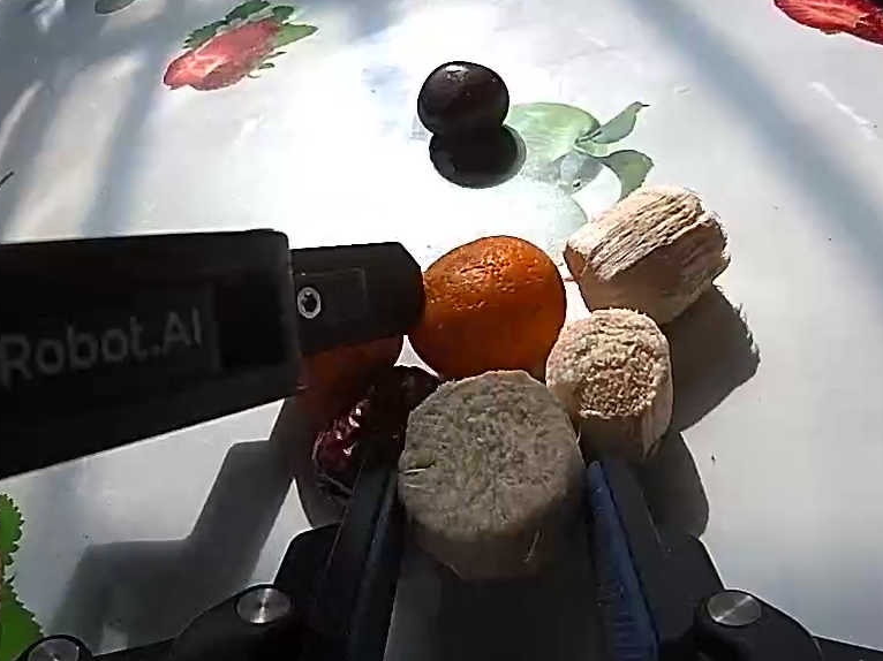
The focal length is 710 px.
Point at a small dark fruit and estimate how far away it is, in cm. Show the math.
Pixel: (463, 103)
Opposite edges: (417, 101), (508, 101)
Size in pixels = 508 - 417 = 91 px
Physical size ≈ 2.7 cm
Depth = focal length * physical size / size in pixels = 710 * 2.7 / 91 = 21.1 cm
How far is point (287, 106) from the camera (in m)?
0.242
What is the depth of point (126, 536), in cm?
13.9
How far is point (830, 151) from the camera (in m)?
0.181
